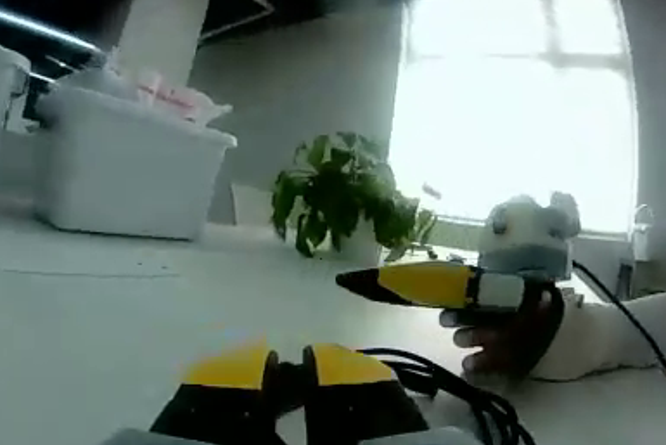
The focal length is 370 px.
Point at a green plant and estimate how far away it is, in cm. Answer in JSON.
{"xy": [339, 180], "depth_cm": 86.7}
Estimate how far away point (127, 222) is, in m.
0.637
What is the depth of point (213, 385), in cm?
7.8
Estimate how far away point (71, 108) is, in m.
0.522
